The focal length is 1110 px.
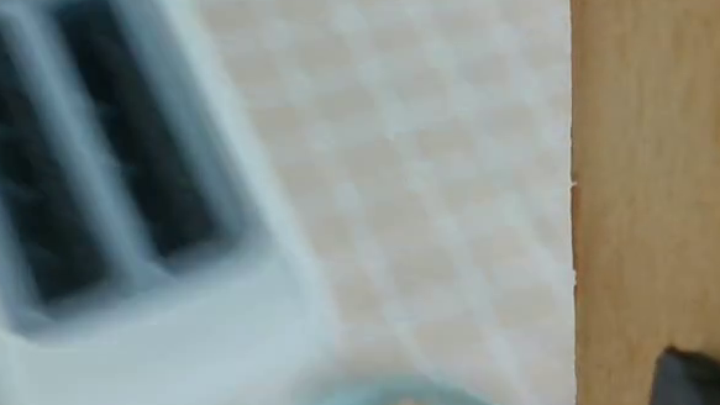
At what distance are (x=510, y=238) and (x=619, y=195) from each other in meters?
0.516

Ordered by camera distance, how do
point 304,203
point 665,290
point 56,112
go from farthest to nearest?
point 304,203, point 56,112, point 665,290

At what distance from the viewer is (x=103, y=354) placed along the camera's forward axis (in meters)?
0.363

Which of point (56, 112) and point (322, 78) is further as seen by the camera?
point (322, 78)

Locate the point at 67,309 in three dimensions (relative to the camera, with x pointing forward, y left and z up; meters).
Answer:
(0.360, 0.094, -0.034)

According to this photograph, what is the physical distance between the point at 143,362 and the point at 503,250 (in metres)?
0.321

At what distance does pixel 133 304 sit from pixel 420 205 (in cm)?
30.2

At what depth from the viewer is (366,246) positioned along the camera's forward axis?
620mm

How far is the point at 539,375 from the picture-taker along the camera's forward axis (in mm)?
625

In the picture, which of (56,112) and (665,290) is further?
(56,112)

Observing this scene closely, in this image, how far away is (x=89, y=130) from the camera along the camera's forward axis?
15.66 inches

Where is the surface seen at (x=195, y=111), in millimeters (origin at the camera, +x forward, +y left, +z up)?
(413, 61, 34)

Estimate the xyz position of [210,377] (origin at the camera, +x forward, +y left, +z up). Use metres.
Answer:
(0.396, 0.053, -0.062)

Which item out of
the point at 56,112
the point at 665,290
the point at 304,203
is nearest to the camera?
the point at 665,290

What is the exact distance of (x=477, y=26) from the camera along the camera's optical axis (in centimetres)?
72.5

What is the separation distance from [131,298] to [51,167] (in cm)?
5.9

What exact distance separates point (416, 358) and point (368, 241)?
70 mm

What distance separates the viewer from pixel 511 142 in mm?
691

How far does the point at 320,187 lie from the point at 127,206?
0.247 meters

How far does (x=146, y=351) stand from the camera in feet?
1.223

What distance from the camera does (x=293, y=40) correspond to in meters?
0.665

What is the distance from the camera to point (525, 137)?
2.287 feet
